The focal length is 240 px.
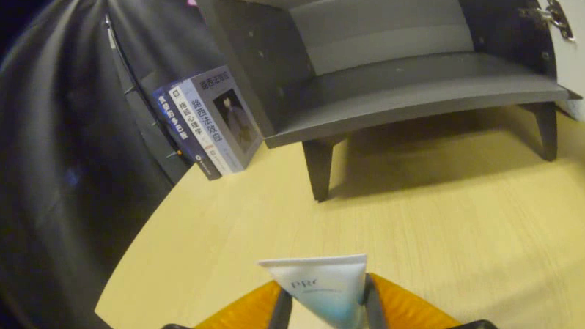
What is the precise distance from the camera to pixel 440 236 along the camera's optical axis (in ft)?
0.47

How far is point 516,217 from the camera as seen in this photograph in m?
0.12

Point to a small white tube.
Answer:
(323, 290)

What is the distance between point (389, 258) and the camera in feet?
0.47

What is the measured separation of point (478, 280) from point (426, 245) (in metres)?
0.05

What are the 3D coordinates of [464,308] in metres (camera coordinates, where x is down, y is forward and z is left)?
(0.097, 0.089, -0.099)

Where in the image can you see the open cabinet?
(382,45)

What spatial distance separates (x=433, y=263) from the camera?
0.415 ft

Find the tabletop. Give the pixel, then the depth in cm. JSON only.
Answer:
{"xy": [477, 220], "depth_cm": 13.7}

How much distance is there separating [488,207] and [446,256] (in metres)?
0.06

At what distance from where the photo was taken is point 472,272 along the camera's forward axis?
4.19 inches

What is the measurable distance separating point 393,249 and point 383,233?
0.062 ft

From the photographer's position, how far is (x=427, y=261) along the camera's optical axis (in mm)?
129

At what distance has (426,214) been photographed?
164 millimetres

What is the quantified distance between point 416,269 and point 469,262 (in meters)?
0.04

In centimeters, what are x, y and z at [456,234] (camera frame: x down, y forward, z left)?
(5.7, 13.6, -11.7)

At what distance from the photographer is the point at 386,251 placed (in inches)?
5.92
